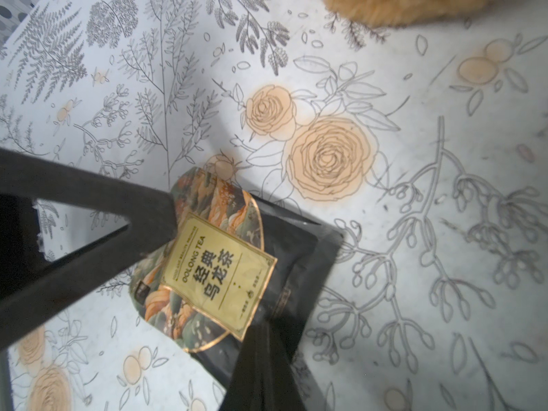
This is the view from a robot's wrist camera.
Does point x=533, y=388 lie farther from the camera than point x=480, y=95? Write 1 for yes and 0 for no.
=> 0
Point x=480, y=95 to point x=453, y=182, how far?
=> 34 mm.
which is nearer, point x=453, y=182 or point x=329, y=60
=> Point x=453, y=182.
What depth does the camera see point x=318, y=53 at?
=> 120 mm.
